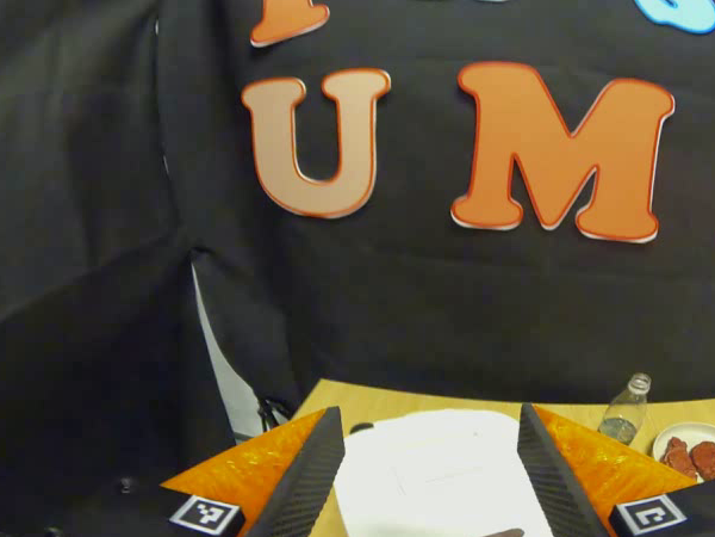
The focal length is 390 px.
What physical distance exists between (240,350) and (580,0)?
1.191 meters

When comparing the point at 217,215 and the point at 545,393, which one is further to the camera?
the point at 217,215

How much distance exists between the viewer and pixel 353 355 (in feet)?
2.822

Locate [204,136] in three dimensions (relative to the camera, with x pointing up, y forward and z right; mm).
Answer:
(334, 783, -364)

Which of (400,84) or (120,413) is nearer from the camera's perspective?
(400,84)

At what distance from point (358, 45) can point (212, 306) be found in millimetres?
764

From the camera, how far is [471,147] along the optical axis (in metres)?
0.566

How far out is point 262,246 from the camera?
0.887 meters

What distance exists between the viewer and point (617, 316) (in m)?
0.587

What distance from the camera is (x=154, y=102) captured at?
72.8cm

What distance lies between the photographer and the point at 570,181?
52.8 centimetres

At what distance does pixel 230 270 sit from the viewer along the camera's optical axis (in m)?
0.930

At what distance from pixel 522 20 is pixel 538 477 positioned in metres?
0.682

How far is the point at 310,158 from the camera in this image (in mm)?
698

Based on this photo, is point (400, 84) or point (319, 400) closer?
point (400, 84)

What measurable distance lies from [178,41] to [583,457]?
3.410 feet

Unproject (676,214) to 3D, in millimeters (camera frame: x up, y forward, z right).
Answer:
(107, 479, 540)
